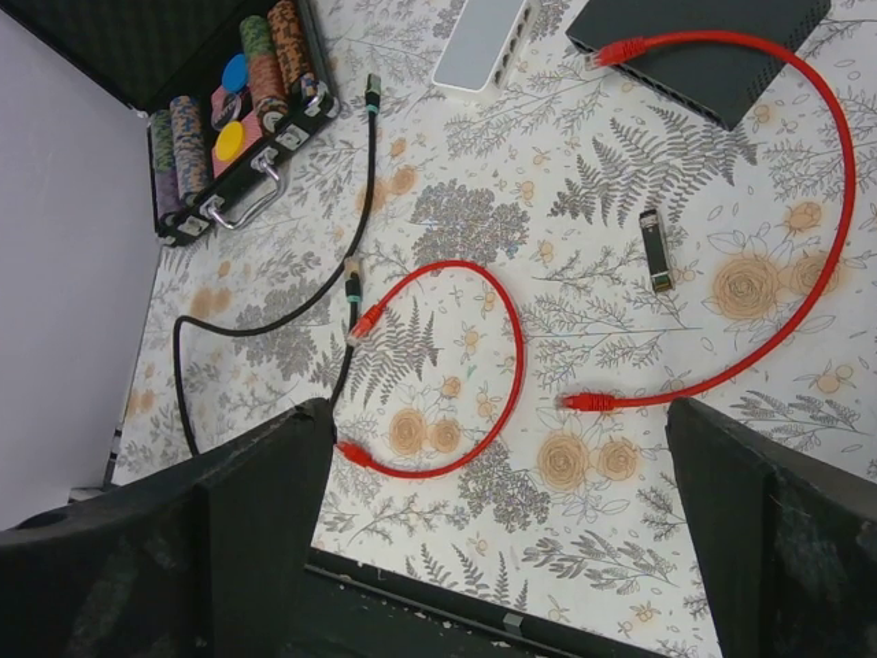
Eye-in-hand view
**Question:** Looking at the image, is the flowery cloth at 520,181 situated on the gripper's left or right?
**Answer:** right

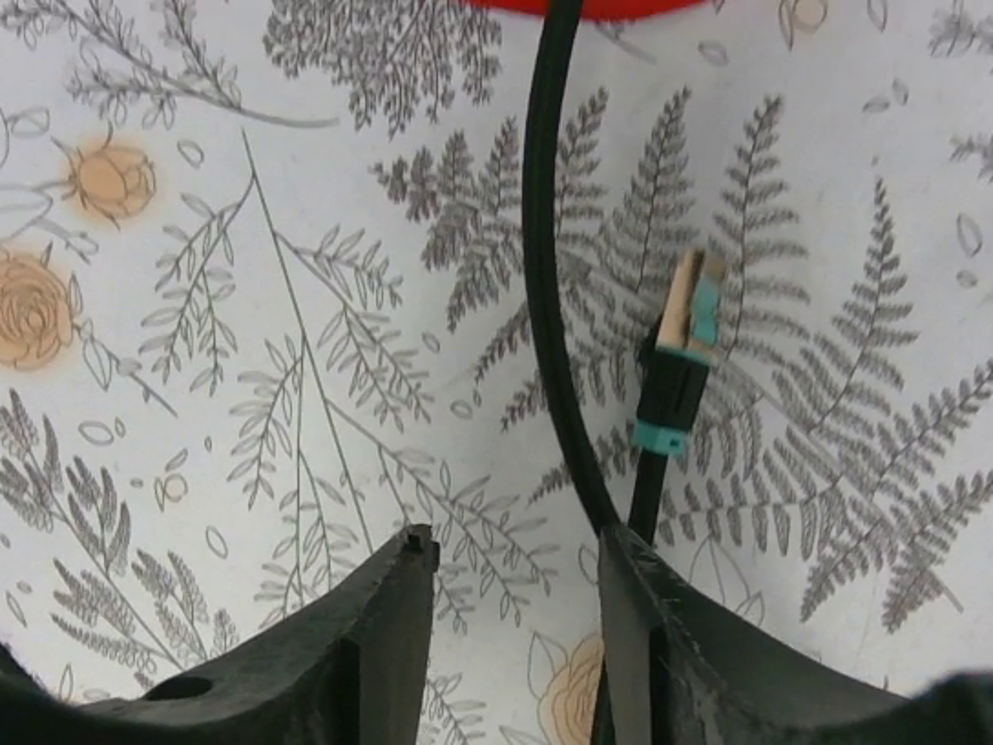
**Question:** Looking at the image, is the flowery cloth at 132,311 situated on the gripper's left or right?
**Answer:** left

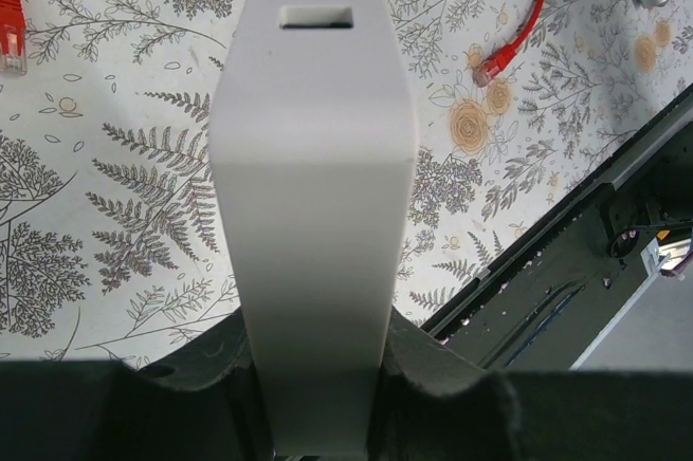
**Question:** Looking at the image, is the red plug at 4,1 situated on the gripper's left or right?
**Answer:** left

